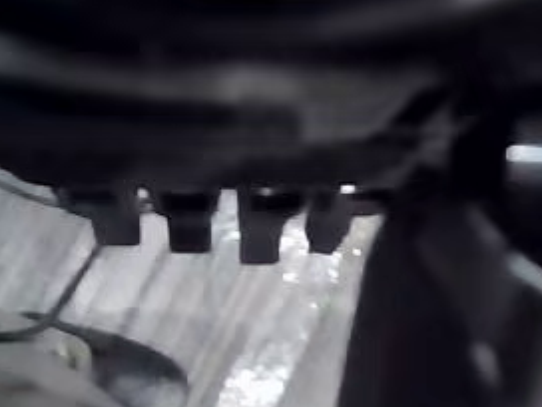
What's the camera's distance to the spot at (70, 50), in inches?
1.9 inches

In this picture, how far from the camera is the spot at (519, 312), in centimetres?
4.5 centimetres

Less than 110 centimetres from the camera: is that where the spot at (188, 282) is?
yes

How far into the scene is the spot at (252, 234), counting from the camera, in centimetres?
13.4 centimetres

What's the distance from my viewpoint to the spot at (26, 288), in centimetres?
58.4 centimetres

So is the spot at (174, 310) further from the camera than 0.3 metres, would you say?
yes

